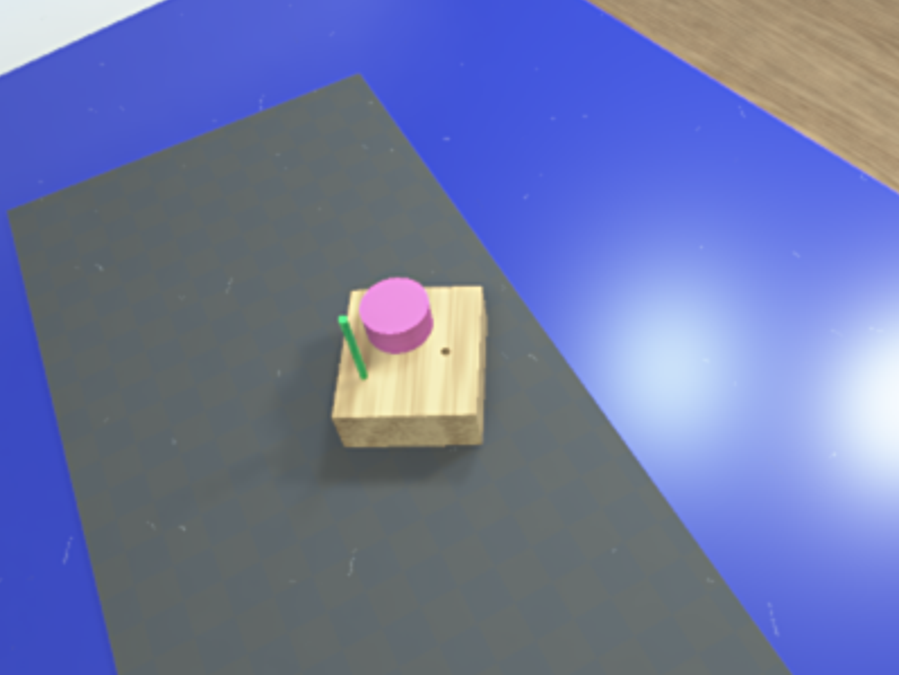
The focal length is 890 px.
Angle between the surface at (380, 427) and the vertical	1 degree
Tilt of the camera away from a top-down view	36 degrees
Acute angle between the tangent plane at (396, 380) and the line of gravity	90 degrees
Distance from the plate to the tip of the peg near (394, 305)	2 cm
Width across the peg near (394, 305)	4 cm
